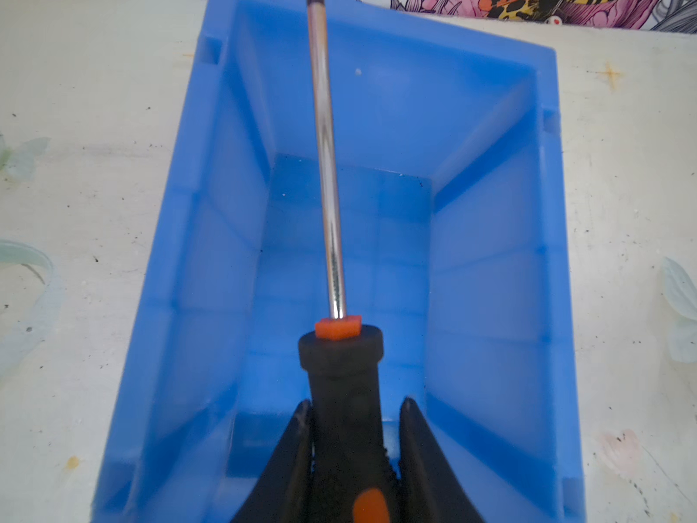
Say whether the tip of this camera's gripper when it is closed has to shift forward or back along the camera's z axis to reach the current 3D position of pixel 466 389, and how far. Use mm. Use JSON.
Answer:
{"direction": "forward", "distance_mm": 65}

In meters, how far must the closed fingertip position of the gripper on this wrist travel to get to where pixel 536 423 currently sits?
0.074

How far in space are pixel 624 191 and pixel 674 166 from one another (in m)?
0.071

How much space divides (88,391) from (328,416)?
194mm

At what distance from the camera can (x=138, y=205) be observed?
211 mm

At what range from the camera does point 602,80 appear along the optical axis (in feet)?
0.953

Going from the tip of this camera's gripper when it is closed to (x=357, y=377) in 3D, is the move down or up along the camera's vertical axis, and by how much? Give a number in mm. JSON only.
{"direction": "up", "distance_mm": 19}

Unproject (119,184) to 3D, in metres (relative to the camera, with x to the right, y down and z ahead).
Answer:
(-0.161, -0.051, 0.212)

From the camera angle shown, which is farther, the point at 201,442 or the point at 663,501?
the point at 663,501

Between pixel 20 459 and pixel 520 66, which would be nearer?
pixel 520 66

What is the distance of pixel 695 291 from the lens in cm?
25.5

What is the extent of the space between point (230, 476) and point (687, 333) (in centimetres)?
38.0

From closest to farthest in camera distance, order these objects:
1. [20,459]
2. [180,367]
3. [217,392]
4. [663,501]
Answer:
1. [180,367]
2. [217,392]
3. [20,459]
4. [663,501]

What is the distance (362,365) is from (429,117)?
0.469 ft

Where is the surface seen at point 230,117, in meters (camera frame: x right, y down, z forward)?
(-0.053, -0.060, 0.132)

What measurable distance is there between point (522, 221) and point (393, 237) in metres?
0.102

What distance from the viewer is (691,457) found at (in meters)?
0.227

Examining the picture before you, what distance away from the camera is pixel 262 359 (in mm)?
203

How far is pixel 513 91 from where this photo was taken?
0.467 ft

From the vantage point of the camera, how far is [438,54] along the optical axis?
5.24 inches

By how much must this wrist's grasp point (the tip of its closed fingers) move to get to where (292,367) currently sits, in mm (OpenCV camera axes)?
(-41, 19, 109)

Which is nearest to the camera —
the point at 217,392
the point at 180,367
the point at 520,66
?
the point at 180,367

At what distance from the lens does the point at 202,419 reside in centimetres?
14.0

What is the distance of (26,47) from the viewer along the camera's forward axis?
221mm

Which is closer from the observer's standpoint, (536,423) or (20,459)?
(536,423)

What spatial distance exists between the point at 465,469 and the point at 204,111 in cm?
19.9

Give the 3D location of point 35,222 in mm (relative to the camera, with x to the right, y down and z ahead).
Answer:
(-207, -25, 202)
